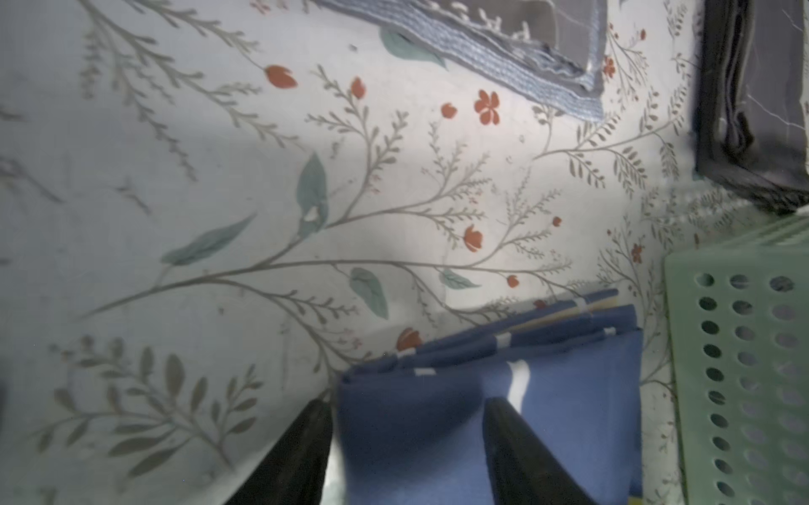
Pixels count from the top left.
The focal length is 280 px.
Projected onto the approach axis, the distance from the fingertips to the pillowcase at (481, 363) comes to 24 millimetres.
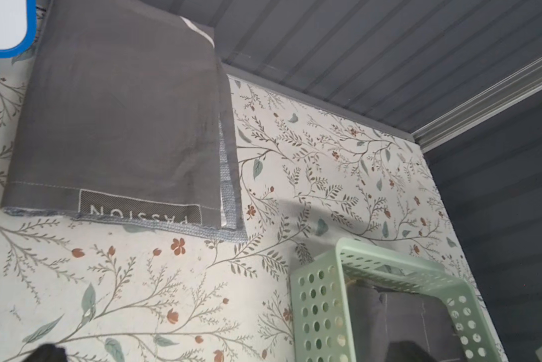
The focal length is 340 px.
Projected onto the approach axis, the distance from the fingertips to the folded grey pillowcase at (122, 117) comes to 252 millimetres.
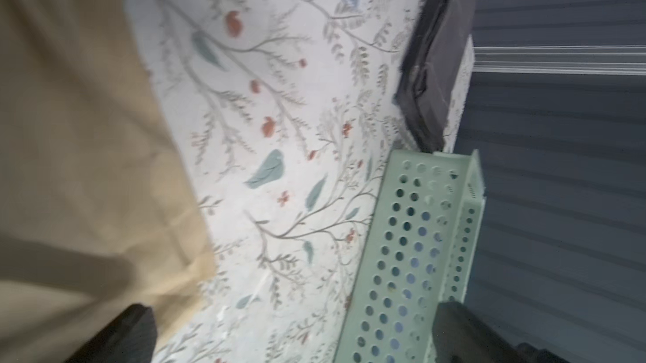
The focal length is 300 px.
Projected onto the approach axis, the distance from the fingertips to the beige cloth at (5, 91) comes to 20 millimetres.
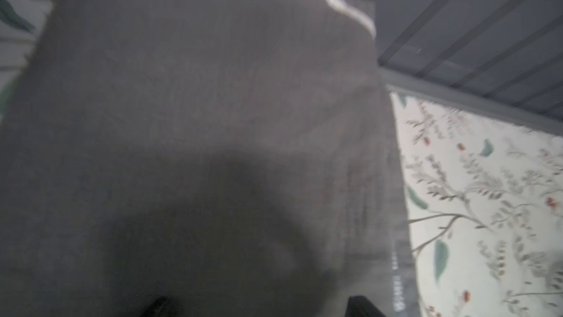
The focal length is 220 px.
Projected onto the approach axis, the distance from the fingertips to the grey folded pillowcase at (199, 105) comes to 50 millimetres.
